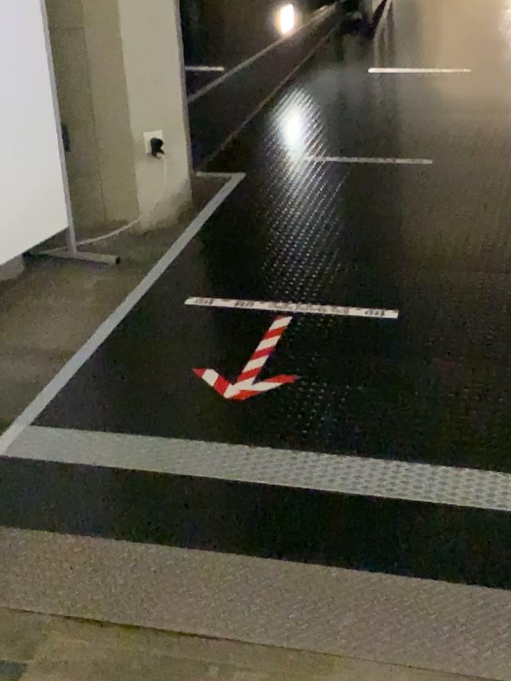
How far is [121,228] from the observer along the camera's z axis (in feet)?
15.6

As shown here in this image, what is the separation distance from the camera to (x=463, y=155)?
4862 mm

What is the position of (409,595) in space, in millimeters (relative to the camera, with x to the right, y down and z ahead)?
(329, 538, 2431)

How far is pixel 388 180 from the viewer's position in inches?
185

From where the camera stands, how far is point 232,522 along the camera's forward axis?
2712 millimetres

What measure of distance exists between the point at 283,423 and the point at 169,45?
7.29 ft

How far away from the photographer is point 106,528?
2.73 meters

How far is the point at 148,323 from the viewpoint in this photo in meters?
3.67

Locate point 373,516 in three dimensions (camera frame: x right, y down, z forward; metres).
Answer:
(0.28, 0.41, 2.69)

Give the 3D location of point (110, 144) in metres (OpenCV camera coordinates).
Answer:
(-0.60, -0.82, 4.64)

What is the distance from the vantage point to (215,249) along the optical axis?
4.26 metres

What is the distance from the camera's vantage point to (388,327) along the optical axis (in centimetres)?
345

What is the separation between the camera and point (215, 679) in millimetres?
2264
